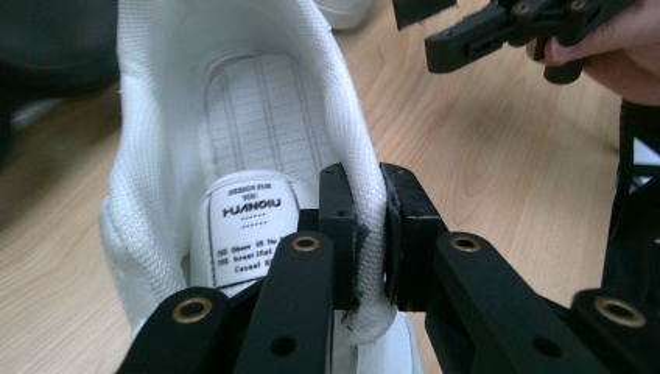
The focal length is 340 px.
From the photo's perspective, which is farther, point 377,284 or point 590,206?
point 590,206

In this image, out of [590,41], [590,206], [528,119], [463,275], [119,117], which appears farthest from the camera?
[528,119]

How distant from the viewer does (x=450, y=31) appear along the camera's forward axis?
6.74 inches

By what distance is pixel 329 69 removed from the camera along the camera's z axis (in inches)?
4.06

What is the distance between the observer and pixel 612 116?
0.367 meters

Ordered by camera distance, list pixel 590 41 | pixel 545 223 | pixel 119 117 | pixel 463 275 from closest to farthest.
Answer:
pixel 463 275 → pixel 590 41 → pixel 119 117 → pixel 545 223

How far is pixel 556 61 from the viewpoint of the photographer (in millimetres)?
200

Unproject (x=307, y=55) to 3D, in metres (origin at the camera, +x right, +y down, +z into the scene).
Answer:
(-0.007, -0.044, 0.113)

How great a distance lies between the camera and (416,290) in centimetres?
8.1

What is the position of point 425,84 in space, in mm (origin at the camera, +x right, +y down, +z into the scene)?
(87, -90, 300)

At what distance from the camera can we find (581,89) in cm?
37.0

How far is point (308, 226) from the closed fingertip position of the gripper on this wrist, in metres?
0.029

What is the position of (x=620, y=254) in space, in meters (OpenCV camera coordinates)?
(0.246, 0.058, 0.282)

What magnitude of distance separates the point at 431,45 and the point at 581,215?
223 mm

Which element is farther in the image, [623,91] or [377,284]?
[623,91]

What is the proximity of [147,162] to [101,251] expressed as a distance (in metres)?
0.110

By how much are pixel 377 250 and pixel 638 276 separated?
308mm

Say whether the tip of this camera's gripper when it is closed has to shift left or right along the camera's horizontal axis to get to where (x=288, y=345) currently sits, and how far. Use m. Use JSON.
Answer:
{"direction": "left", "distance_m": 0.017}

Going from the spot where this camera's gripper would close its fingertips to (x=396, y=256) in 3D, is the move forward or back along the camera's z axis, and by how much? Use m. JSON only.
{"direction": "back", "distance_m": 0.031}

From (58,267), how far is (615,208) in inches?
16.91

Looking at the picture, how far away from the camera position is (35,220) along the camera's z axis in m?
0.173

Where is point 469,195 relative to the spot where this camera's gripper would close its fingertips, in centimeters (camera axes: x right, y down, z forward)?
(9.9, 0.1, 14.9)

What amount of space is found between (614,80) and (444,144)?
115 millimetres

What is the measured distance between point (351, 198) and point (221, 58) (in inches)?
4.49

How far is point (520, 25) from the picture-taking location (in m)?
0.167

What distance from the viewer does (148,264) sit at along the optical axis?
3.67 inches

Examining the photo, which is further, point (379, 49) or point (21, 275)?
point (379, 49)
